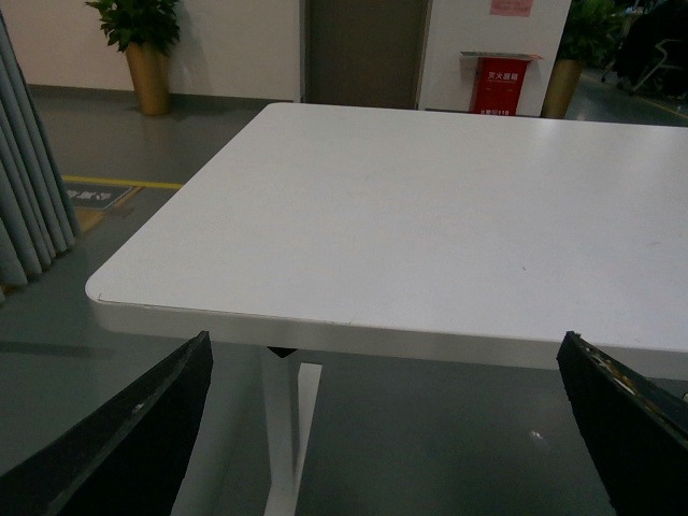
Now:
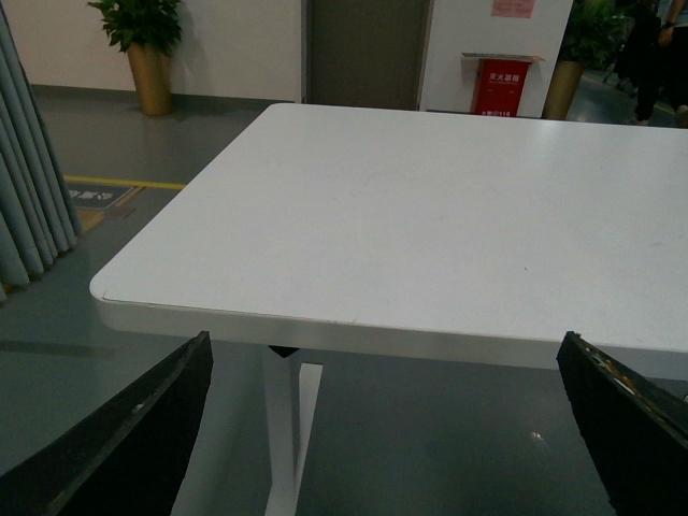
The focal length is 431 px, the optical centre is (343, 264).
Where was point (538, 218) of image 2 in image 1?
[536, 217]
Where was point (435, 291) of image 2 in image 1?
[433, 291]
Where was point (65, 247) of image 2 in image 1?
[63, 248]
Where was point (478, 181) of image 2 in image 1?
[477, 180]
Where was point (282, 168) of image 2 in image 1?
[279, 167]
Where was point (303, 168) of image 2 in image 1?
[301, 167]
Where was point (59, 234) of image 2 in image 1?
[57, 235]
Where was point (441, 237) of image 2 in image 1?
[439, 236]
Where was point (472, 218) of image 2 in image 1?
[470, 218]
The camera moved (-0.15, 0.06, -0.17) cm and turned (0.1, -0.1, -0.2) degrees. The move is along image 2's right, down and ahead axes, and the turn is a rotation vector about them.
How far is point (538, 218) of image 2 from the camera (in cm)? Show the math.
In image 1: (536, 217)
Lens distortion: small
Corrected for the turn = (536, 217) rotated by (-0.1, 0.1, 0.2) degrees = (537, 218)
Parallax in x = 537 - 538 = -1 px, too small to triangulate
Depth ≈ 42.4 cm
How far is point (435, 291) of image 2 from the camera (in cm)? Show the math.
In image 1: (433, 291)
Lens distortion: small
Corrected for the turn = (433, 291) rotated by (-0.1, 0.1, 0.2) degrees = (434, 292)
Parallax in x = 434 - 435 = -1 px, too small to triangulate
Depth ≈ 30.6 cm
